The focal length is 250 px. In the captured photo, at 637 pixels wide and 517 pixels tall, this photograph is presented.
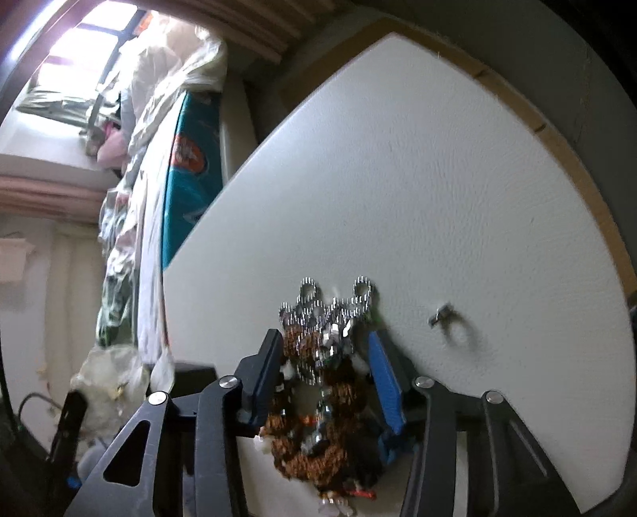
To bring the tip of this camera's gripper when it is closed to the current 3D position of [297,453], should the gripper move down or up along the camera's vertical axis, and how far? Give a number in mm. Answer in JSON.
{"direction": "down", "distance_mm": 70}

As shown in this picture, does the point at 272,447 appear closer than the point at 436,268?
No

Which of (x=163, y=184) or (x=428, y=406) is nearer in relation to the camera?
(x=428, y=406)

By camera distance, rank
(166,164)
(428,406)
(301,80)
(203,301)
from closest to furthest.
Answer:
(428,406), (203,301), (166,164), (301,80)

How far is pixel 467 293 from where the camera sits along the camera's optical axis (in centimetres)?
9.5

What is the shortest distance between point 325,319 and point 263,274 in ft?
0.228

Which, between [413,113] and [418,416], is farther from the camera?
[413,113]

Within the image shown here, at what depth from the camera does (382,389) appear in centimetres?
8.6

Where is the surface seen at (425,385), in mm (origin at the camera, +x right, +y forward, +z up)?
(36, 73, -39)

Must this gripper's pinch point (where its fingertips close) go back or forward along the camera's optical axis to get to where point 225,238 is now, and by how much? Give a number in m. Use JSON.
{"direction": "forward", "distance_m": 0.093}

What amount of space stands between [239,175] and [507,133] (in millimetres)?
225

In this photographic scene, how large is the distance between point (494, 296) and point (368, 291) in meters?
0.063

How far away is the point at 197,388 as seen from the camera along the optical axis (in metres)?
0.196

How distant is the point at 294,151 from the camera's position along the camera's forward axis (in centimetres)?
17.3

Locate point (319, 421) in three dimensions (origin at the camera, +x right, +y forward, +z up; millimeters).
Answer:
(-1, 112, -78)

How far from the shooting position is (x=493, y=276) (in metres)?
0.087

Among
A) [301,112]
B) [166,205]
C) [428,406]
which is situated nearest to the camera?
[428,406]

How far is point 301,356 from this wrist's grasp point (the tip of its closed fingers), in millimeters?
17

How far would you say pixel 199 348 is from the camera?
243 mm

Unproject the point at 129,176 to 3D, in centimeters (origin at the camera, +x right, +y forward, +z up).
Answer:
(-98.0, 89.1, 49.9)

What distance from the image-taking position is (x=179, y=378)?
0.185m

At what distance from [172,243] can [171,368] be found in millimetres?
288

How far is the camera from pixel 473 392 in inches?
3.40

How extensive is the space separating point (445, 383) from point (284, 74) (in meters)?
1.430

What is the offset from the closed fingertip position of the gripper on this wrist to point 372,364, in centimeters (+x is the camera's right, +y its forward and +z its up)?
(2.1, -2.7, -0.4)

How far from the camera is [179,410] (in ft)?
0.203

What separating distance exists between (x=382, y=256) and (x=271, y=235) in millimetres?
90
